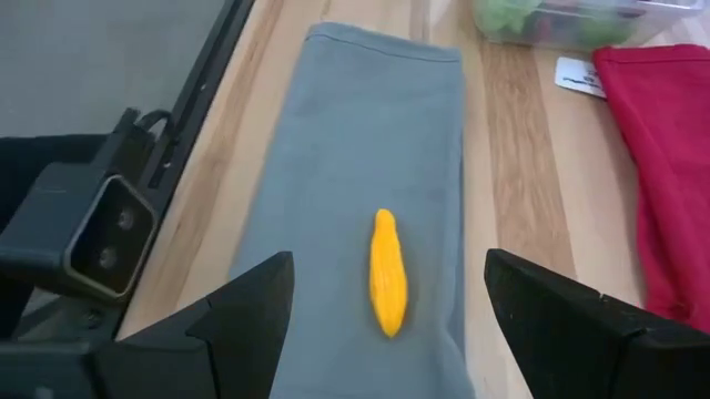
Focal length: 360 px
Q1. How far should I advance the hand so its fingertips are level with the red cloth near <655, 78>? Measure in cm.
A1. About 19.5 cm.

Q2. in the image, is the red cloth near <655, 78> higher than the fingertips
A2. Yes.

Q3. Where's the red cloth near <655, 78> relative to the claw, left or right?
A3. Right.

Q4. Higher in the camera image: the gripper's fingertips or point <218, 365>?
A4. The gripper's fingertips.

